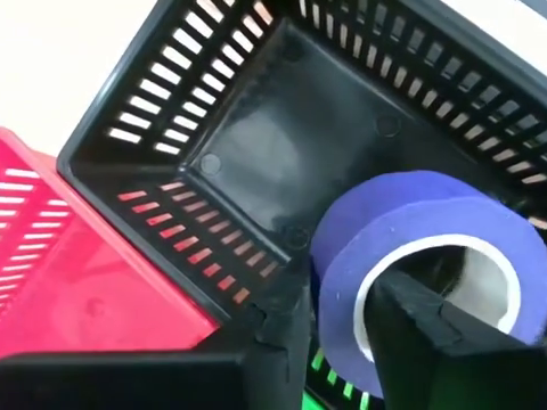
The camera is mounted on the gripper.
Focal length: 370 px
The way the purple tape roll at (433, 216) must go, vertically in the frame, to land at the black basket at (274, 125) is up.
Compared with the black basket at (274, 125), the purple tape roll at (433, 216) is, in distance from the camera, closer.
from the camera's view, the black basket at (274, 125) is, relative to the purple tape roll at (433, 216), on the left.
